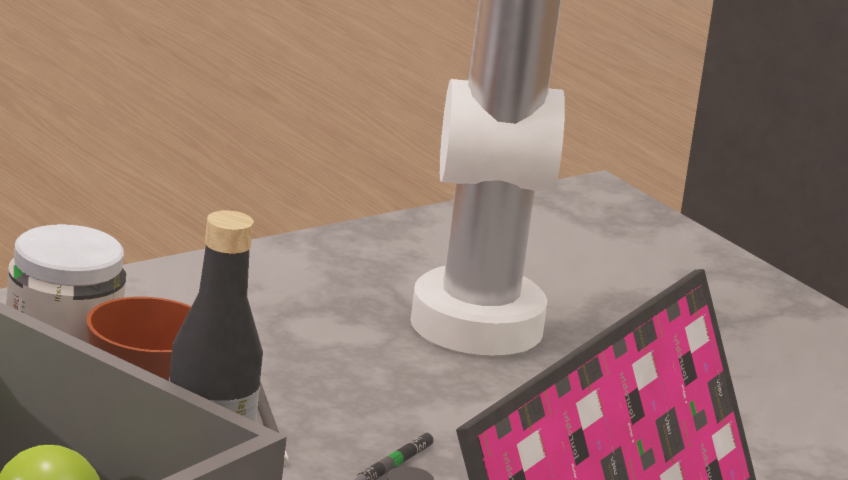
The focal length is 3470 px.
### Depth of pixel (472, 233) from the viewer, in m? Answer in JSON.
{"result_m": 2.63}

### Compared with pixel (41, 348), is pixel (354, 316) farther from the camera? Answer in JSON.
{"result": true}

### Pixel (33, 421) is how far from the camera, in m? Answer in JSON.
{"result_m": 2.35}

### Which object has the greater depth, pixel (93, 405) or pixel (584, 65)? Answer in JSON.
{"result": "pixel (584, 65)"}

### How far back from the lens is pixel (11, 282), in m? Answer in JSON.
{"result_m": 2.48}

